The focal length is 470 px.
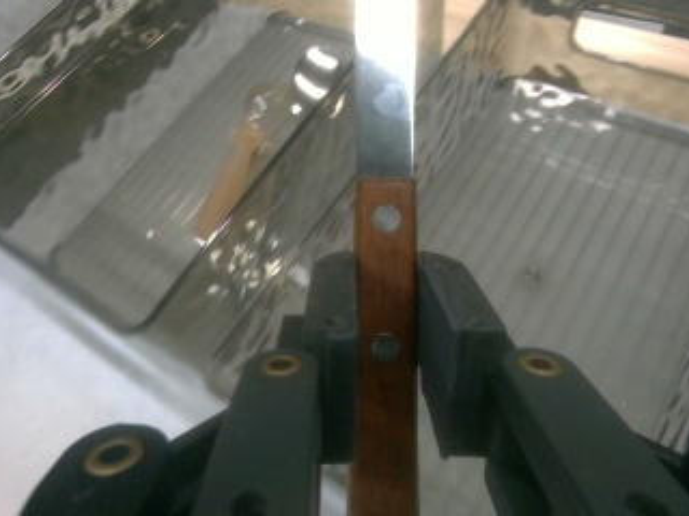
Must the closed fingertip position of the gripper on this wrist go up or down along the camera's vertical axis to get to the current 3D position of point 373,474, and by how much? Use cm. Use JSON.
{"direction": "down", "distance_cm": 3.2}

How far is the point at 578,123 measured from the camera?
0.280 m

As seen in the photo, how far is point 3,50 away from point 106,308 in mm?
291

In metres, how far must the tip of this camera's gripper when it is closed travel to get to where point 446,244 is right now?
0.152

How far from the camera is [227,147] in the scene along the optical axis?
12.39 inches

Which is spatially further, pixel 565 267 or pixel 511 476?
pixel 565 267

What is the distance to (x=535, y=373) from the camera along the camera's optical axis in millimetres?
65

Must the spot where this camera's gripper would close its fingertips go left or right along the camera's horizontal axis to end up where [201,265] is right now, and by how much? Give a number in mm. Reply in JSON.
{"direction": "left", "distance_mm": 66}

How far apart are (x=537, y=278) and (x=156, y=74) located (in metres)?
0.271

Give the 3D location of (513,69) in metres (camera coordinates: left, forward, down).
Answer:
(-0.107, 0.296, -0.120)

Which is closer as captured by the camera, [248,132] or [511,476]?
[511,476]

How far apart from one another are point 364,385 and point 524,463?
0.097ft

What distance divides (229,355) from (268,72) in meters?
0.247

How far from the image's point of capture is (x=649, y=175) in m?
0.257

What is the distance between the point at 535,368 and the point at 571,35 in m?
0.262

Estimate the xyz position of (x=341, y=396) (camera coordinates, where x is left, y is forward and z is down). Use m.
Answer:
(0.000, 0.070, 0.021)

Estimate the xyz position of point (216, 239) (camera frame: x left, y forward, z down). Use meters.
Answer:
(0.052, 0.189, -0.007)

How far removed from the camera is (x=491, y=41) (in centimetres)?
25.8

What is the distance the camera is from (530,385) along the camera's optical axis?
6.3 centimetres

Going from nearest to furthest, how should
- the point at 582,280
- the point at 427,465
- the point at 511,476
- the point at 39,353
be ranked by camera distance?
the point at 511,476, the point at 427,465, the point at 582,280, the point at 39,353

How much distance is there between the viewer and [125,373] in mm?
251

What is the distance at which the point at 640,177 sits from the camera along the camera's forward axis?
0.257 metres

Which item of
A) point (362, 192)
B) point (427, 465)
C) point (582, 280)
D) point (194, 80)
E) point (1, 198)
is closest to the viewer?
point (362, 192)

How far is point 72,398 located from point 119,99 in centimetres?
19.3

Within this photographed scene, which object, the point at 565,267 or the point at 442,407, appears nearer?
the point at 442,407

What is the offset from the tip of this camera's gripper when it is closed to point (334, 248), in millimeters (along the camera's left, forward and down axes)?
(13, 92, -11)

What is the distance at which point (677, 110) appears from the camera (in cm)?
26.2
